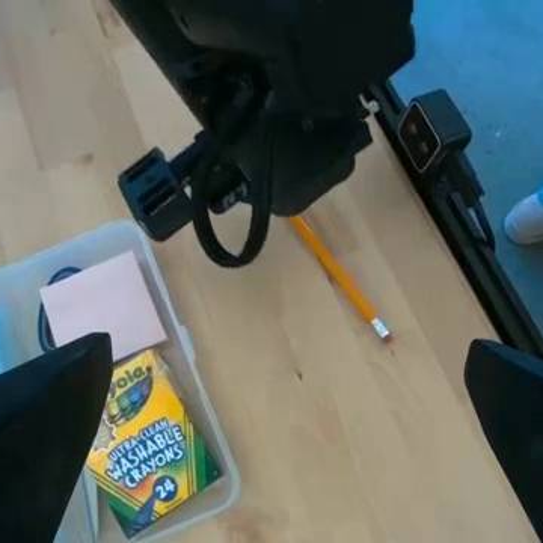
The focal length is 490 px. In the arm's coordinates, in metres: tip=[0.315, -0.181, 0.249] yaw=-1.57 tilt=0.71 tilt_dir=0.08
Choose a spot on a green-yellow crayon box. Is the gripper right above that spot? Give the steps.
Green-yellow crayon box: at (142, 444)
Spot straight below the gripper: (286, 428)
Gap right in the picture ≈ -0.093 m
Gap up in the picture ≈ -0.012 m
Picture right, in the arm's axes = (cos(yaw), sin(yaw)) = (cos(-1.57), sin(-1.57)) = (0.001, -1.000)
Picture up, in the arm's axes = (-sin(yaw), cos(yaw)) = (1.000, 0.001)
Move = gap right · picture right + gap up · picture up = -0.093 · (0.001, -1.000) + (-0.012) · (1.000, 0.001) = (-0.012, 0.093) m
New position = tip + move = (0.315, -0.181) + (-0.012, 0.093) = (0.303, -0.088) m
Distance to move = √((-0.012)² + 0.093²) = 0.094 m
Lined up (within 0.02 m)? 0.094 ≥ 0.02, so no
